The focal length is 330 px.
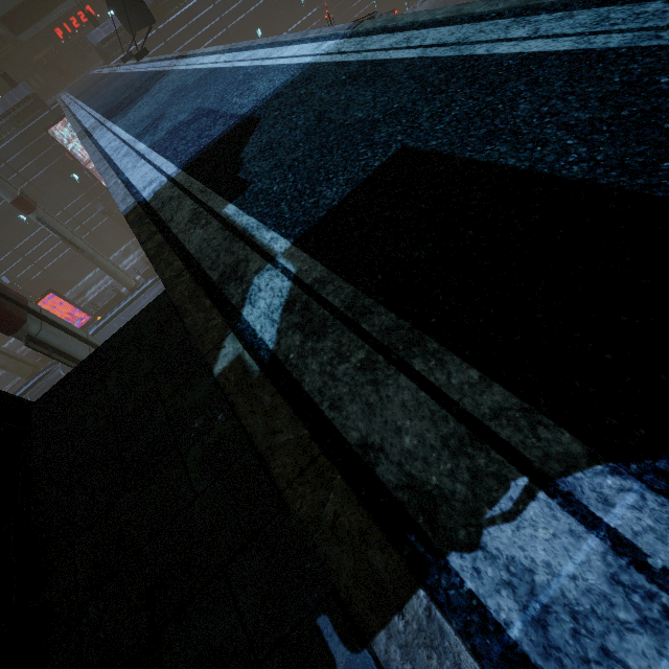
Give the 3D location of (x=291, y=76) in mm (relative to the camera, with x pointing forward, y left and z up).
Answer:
(5496, 713, 4234)

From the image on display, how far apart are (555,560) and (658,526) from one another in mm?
347

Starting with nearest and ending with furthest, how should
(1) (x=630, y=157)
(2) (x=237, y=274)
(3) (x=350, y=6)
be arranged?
(1) (x=630, y=157) < (2) (x=237, y=274) < (3) (x=350, y=6)

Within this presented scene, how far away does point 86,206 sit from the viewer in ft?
111

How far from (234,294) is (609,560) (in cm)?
272

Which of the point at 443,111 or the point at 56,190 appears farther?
the point at 56,190

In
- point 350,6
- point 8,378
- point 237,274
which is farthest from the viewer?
point 350,6

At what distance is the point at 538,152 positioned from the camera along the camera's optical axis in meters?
2.29

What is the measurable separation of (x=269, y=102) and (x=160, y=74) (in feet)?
33.0

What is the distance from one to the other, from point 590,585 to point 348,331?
4.96 ft

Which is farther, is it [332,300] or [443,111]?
[443,111]

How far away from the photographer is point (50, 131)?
2984 cm

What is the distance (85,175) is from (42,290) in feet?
42.7

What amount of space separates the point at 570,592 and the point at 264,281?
2476 millimetres

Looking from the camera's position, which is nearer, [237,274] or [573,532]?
[573,532]

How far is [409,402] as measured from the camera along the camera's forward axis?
5.56 ft

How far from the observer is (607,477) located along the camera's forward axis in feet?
4.06

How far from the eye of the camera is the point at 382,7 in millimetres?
40625

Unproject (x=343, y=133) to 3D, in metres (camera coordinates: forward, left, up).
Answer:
(3.62, -0.10, 2.18)

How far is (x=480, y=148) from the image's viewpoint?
255 centimetres

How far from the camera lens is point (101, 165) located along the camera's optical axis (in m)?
7.49

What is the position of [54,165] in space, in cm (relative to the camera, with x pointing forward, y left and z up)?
(3112, 2602, 1571)

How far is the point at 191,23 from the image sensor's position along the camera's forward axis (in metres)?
31.5
